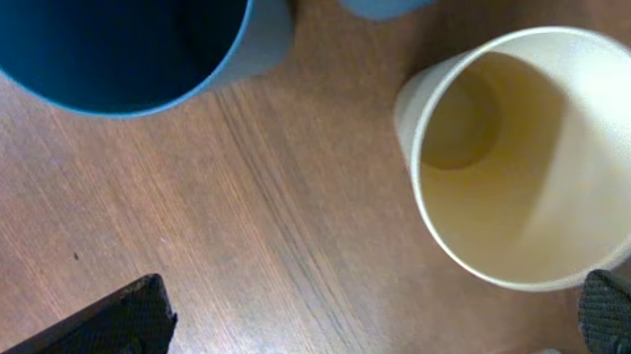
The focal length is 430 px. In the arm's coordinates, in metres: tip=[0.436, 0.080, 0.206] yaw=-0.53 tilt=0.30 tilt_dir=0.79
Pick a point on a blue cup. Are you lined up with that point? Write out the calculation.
Blue cup: pixel (123, 9)
Going straight down, the gripper lands at: (356, 142)
Error right in the picture ~ -0.115 m
Error up in the picture ~ 0.079 m
Picture right, in the arm's axes = (cos(yaw), sin(yaw)) = (cos(-0.53), sin(-0.53)) = (0.863, -0.506)
Picture up, in the arm's axes = (-sin(yaw), cos(yaw)) = (0.506, 0.863)
Move = error right * picture right + error up * picture up = -0.115 * (0.863, -0.506) + 0.079 * (0.506, 0.863) = (-0.059, 0.126) m
New position = tip + move = (0.436, 0.080) + (-0.059, 0.126) = (0.377, 0.206) m
Length of the move = sqrt((-0.059)**2 + 0.126**2) = 0.139 m
Lined up (within 0.02 m)? 0.139 >= 0.02, so no
